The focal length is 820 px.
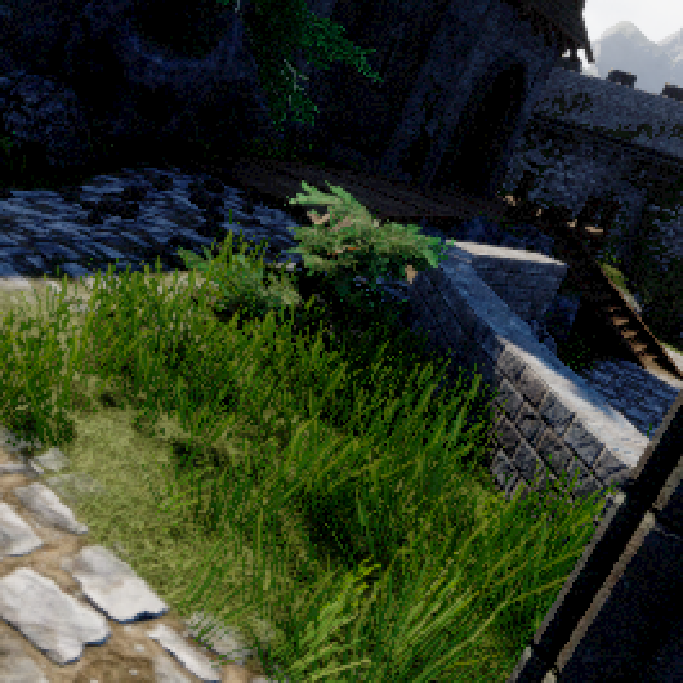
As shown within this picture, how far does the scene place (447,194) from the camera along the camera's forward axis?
2304cm

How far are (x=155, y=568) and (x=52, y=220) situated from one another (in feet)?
17.1

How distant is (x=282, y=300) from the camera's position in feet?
21.3

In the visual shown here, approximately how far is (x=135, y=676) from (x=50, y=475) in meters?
1.16

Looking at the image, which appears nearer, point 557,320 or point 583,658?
point 583,658

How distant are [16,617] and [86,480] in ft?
3.25

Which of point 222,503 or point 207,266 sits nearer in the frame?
point 222,503

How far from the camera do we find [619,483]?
189 inches

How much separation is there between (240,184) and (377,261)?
657 centimetres

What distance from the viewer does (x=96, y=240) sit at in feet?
23.6

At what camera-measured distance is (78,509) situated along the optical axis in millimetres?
3370

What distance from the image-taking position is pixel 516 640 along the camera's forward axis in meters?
3.91

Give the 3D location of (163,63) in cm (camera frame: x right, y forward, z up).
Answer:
(-251, 1121, 389)

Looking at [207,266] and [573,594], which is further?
[207,266]

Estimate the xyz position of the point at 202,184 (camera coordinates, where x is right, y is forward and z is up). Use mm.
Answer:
(-2053, 11742, 2271)

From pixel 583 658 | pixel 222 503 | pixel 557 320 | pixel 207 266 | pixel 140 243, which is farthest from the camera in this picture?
pixel 557 320

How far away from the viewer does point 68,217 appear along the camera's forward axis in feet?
25.8

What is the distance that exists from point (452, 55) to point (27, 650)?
68.3 feet

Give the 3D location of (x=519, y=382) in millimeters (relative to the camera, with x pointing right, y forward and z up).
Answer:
(1131, 6043, -279)

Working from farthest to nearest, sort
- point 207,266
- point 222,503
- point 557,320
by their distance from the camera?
point 557,320
point 207,266
point 222,503

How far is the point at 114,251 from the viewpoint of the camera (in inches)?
278

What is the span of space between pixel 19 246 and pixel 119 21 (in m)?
6.17

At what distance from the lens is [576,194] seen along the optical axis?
161 ft
